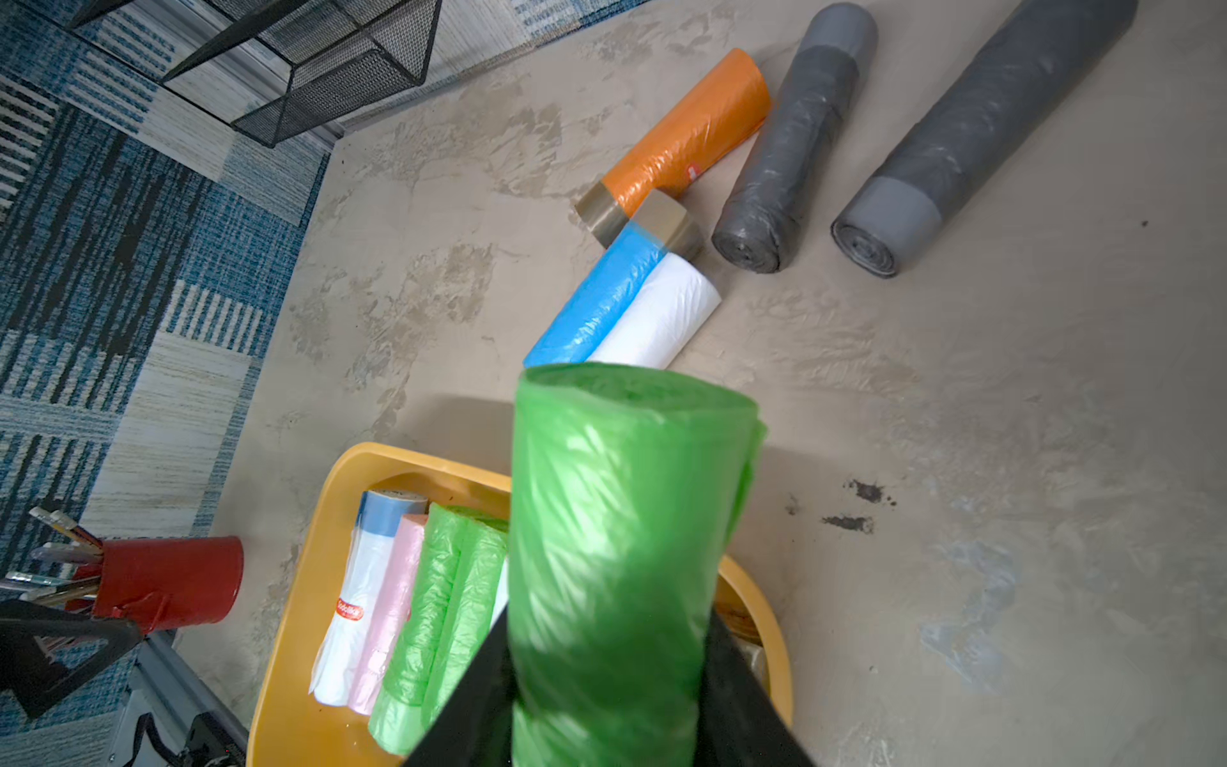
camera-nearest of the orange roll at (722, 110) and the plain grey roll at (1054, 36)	The plain grey roll.
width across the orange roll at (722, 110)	4.5 cm.
